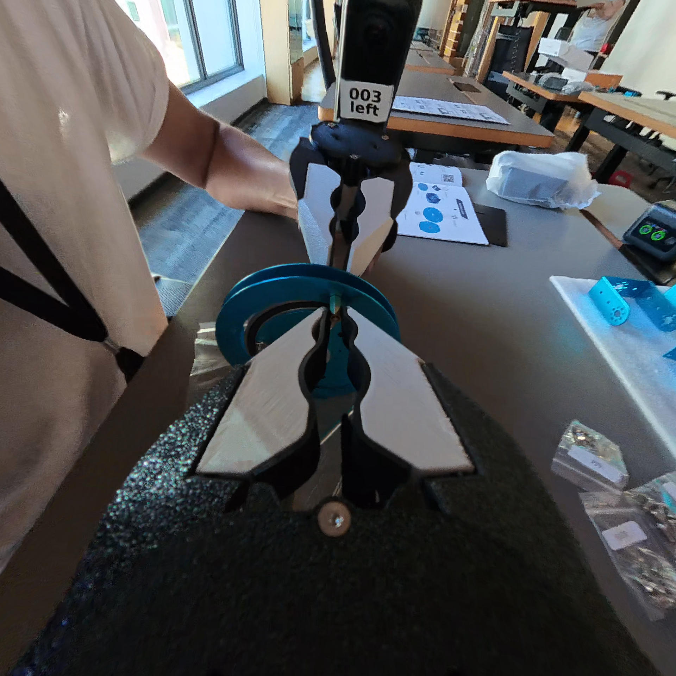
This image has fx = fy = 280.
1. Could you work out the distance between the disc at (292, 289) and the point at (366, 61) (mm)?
168 mm
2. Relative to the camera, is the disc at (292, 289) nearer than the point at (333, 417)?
Yes
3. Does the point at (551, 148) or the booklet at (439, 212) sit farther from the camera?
The point at (551, 148)
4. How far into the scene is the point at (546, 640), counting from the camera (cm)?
3.9 cm
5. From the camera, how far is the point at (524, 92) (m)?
2.501 m
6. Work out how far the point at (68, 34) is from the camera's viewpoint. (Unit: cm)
21.5 cm
